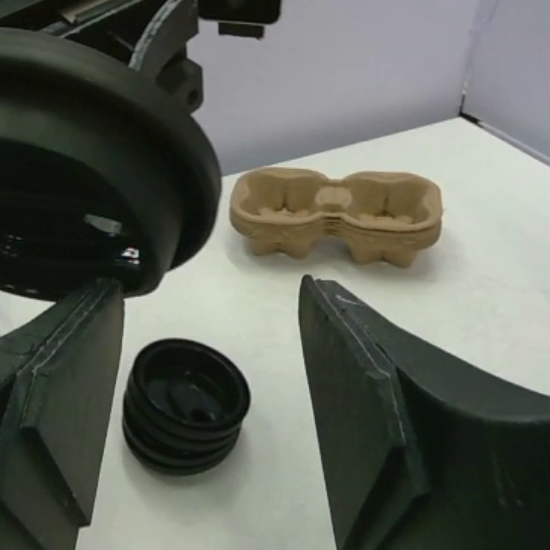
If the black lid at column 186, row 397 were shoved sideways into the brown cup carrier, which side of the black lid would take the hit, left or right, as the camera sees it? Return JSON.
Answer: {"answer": "right"}
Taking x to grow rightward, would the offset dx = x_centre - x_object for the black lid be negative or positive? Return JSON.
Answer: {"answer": "positive"}
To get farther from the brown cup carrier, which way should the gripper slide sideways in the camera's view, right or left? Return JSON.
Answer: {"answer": "left"}
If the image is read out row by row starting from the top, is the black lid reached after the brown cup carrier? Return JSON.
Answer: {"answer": "yes"}
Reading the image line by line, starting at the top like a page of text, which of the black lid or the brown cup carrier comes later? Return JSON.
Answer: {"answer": "the black lid"}
